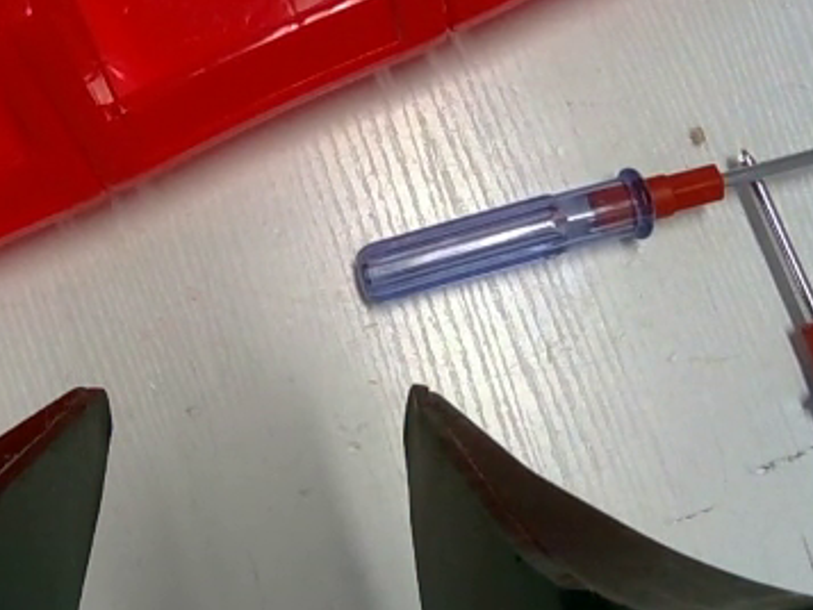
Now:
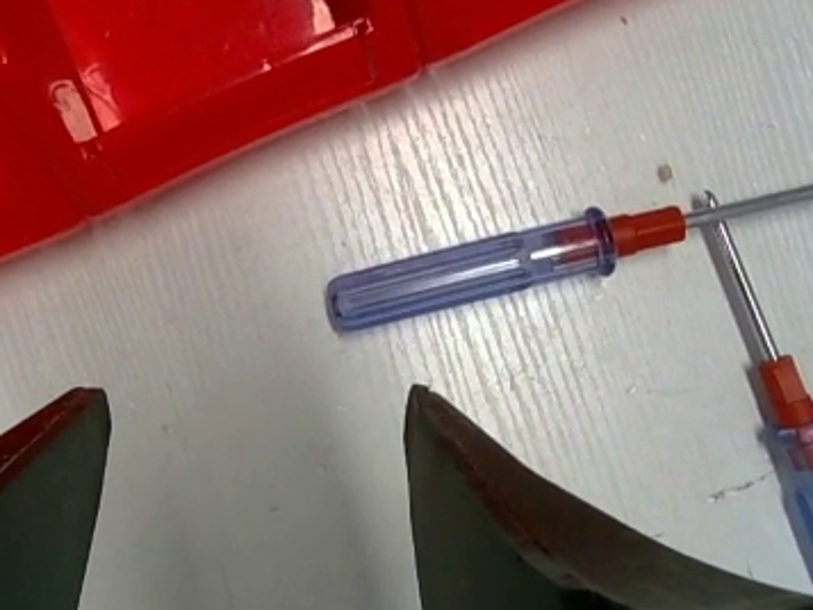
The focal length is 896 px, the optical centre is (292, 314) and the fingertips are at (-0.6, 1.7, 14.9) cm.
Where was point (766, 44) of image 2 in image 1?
[793, 5]
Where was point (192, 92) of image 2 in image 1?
[217, 52]
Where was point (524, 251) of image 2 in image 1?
[559, 214]
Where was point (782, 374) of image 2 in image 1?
out of view
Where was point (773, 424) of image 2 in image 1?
out of view
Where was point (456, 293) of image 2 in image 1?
[490, 259]
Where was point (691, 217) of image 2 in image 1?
[728, 175]
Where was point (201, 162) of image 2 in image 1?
[224, 128]
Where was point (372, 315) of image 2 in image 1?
[402, 284]
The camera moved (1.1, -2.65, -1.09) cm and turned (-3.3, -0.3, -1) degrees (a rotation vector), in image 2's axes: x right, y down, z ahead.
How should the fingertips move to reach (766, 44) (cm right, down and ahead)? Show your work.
Same point in image 1: (793, 5)
Lens distortion: small
With the camera's turn undone = (793, 5) rotated by (3.3, 0.3, 1) degrees = (816, -46)
Shift in y = -46 − 44 = -90 px
Pixels from centre = -46 − 314 = -360 px
Depth = (focal length × move down − pixels from centre × move ahead) ÷ shift = (896 × (-2.65) − (-360) × (-1.09)) ÷ (-90) = (-2374.4 − 392.4) ÷ (-90) = -2766.8 ÷ (-90) = 30.7 cm
Right of the camera ≈ 16.5 cm
Down from the camera ≈ -9.4 cm
Offset = (right, down, depth) − fingertips = (16.5, -9.4, 30.7) − (-0.6, 1.7, 14.9) = (17.1, -11.1, 15.8) cm
Between the fingers? no
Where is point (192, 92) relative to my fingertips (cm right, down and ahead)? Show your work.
Same point in image 1: (217, 52)
Lens distortion: small
With the camera's turn undone = (217, 52) rotated by (3.3, 0.3, 1) degrees = (225, -6)
Shift in y = -6 − 92 = -98 px
Pixels from centre = -6 − 314 = -320 px
Depth = (focal length × move down − pixels from centre × move ahead) ÷ shift = (896 × (-2.65) − (-320) × (-1.09)) ÷ (-98) = (-2374.4 − 348.8) ÷ (-98) = -2723.2 ÷ (-98) = 27.8 cm
Right of the camera = (x − centre x) × depth ÷ focal length = (192 − 292) × 27.8 ÷ 896 = -3.1 cm
Down from the camera = (y − centre y) × depth ÷ focal length = (92 − 314) × 27.8 ÷ 896 = -6.9 cm
Offset = (right, down, depth) − fingertips = (-3.1, -6.9, 27.8) − (-0.6, 1.7, 14.9) = (-2.5, -8.6, 12.9) cm
Between the fingers? no
